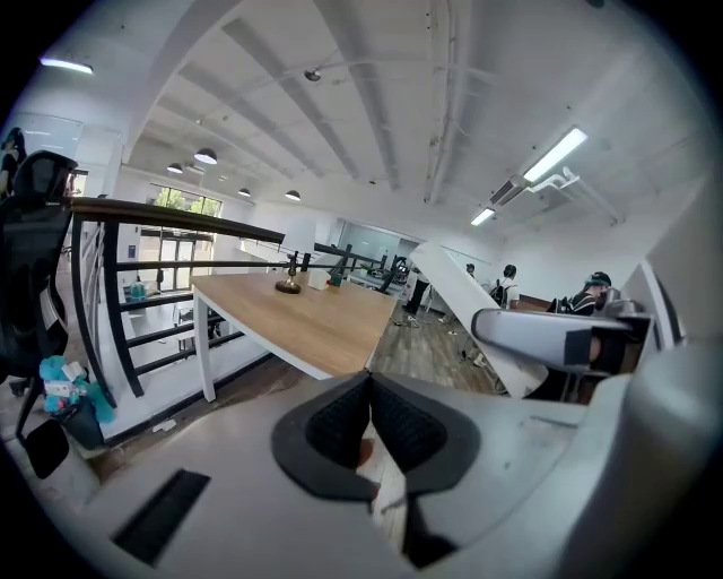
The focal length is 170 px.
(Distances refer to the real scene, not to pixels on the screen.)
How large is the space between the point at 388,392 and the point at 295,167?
6876 mm

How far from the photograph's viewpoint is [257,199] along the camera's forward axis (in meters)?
5.766

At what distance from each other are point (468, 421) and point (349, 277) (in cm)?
238.3

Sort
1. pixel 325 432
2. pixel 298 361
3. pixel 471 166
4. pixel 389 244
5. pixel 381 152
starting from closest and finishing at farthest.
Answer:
pixel 325 432, pixel 298 361, pixel 471 166, pixel 381 152, pixel 389 244

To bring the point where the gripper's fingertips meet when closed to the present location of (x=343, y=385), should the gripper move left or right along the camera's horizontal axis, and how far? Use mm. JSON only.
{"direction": "left", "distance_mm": 19}

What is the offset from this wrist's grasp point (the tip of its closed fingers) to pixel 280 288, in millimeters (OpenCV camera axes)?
(-411, -52, 671)

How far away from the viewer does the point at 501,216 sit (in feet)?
12.524

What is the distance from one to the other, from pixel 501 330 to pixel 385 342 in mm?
2387

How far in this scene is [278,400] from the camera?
0.068 metres

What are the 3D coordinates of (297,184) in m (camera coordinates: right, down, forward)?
(-2.505, -3.944, 5.666)

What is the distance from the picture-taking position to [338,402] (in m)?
0.073

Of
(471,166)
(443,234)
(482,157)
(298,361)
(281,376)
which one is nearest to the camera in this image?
(298,361)

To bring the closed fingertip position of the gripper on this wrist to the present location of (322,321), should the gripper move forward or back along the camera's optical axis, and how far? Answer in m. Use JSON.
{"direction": "forward", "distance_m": 0.506}

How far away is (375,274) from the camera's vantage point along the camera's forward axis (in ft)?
9.329

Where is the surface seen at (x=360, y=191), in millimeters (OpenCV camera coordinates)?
(-96, -3346, 5420)

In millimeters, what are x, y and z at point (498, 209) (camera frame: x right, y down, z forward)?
(3569, -2089, 3587)

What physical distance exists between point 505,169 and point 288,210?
21.488 feet

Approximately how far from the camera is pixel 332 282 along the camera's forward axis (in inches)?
48.83

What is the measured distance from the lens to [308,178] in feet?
18.259

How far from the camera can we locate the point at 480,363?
90.85 inches

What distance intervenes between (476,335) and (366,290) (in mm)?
1379

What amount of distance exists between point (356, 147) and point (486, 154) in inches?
119.33

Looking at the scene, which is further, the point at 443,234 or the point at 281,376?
the point at 443,234

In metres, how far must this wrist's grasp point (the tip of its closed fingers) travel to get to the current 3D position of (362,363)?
0.361

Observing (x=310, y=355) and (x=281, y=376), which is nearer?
(x=310, y=355)

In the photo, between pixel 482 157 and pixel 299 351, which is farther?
pixel 482 157

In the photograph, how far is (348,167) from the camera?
4515mm
